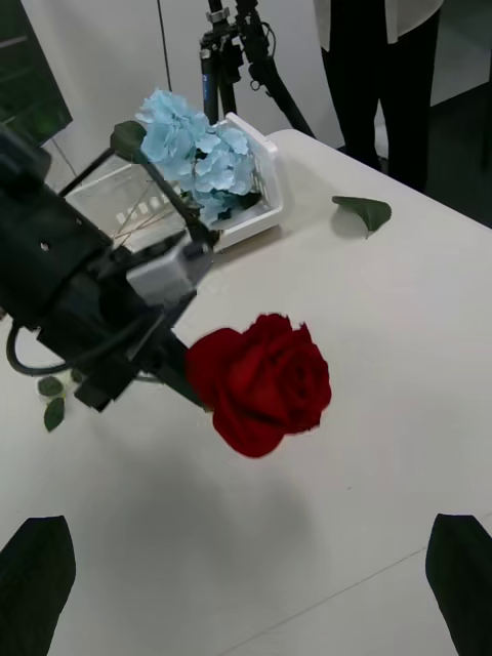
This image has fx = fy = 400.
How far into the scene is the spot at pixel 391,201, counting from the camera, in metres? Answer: about 0.599 metres
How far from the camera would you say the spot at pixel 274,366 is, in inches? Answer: about 9.9 inches
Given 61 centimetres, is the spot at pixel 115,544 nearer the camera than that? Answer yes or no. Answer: yes
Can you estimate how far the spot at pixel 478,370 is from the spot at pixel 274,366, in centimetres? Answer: about 22.8 centimetres
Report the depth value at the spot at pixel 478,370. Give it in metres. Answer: about 0.366 metres
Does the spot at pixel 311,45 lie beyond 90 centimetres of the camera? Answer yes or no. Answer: yes
